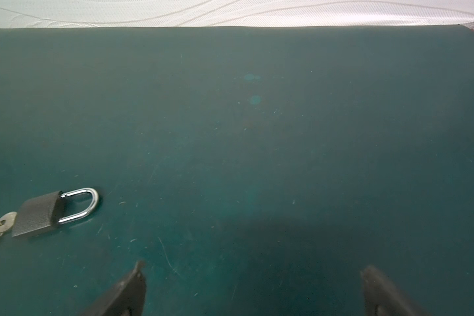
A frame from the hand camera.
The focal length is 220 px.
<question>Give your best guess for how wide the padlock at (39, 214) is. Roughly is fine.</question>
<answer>3 cm</answer>
